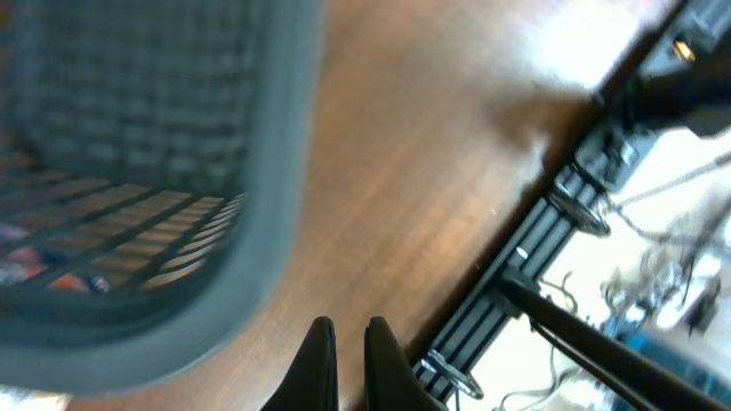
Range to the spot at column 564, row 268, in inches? 17.1 in or so.
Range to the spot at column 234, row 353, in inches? 16.0 in or so.
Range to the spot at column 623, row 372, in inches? 9.3 in or so.
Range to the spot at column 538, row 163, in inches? 16.6 in or so.
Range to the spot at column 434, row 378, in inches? 16.3 in or so.
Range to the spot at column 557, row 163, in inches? 16.7 in or so.
